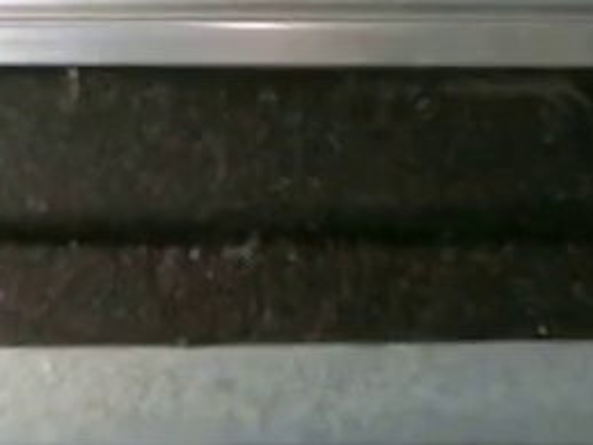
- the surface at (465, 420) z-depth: 4.3 cm.
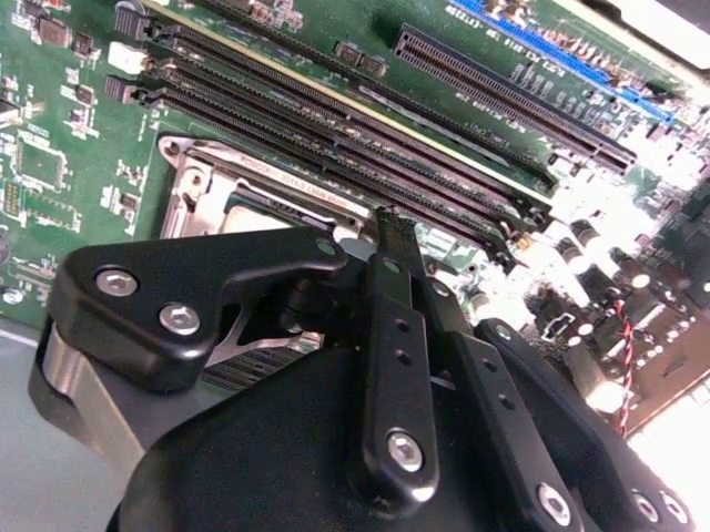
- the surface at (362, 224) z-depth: 17.1 cm.
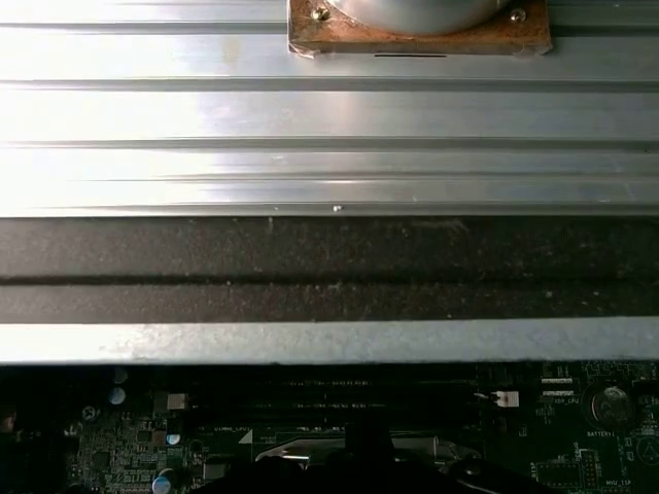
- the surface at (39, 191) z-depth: 23.0 cm.
